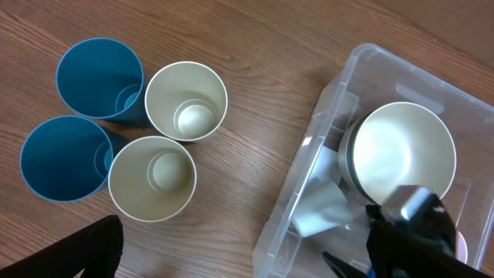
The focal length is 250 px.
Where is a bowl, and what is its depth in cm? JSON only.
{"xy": [397, 151], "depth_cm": 45.1}
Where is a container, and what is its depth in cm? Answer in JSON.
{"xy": [380, 80], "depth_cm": 40.7}
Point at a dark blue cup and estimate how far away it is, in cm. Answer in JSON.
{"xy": [100, 72], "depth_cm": 33.1}
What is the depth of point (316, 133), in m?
0.35
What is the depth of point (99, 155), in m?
0.39
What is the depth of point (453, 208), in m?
0.39
